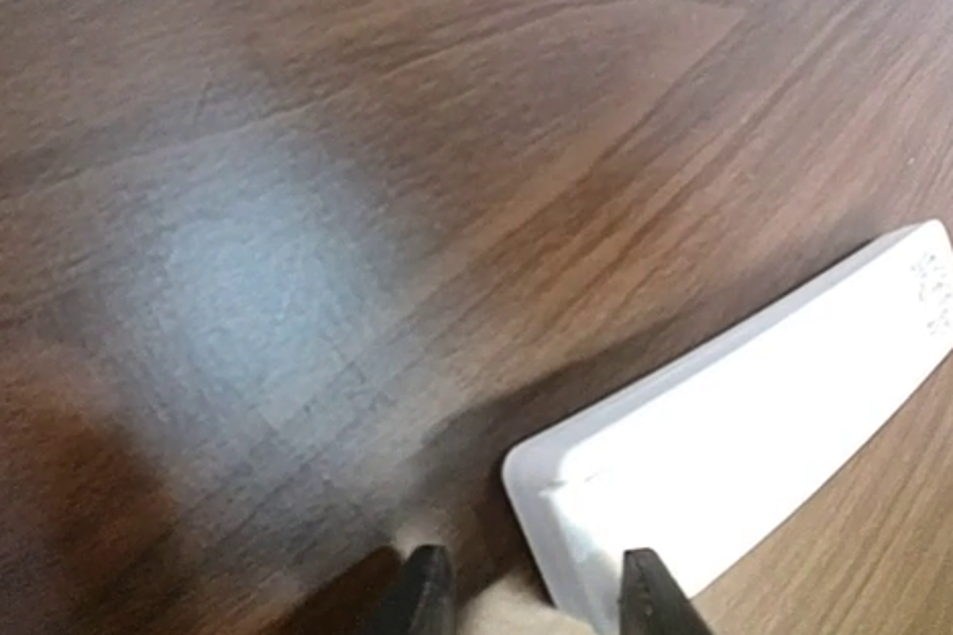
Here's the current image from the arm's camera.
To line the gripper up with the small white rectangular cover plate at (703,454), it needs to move 0.029 meters right.
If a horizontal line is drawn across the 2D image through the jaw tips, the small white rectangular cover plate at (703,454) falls above it.
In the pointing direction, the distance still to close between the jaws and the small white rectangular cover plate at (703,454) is 0.021 meters.
